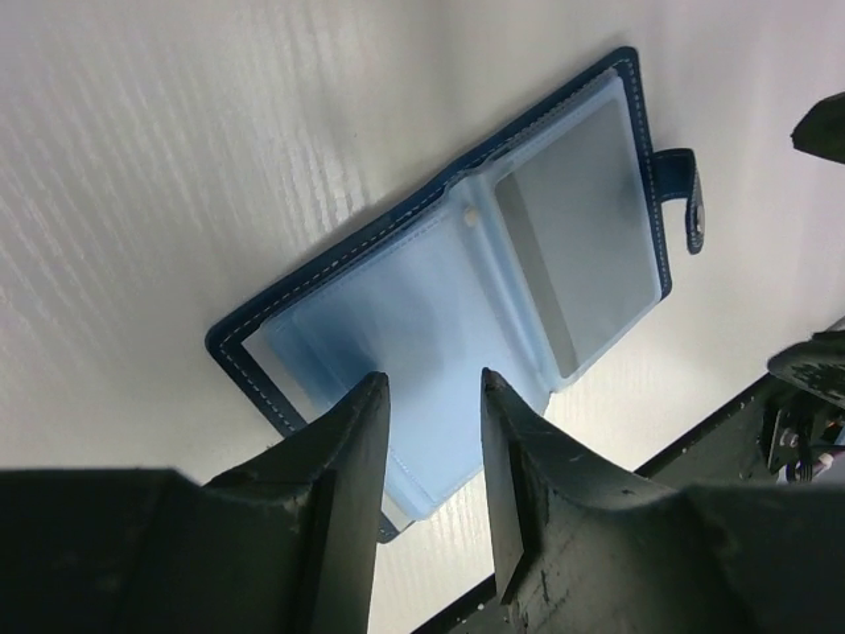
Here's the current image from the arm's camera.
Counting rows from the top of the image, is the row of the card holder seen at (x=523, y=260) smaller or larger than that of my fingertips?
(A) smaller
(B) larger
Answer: (A) smaller
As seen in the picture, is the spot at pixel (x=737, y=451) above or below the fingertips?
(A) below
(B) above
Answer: (A) below
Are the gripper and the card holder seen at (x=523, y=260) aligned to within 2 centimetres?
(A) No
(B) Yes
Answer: (A) No
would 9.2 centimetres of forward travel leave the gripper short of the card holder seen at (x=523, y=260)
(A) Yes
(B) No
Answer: (B) No
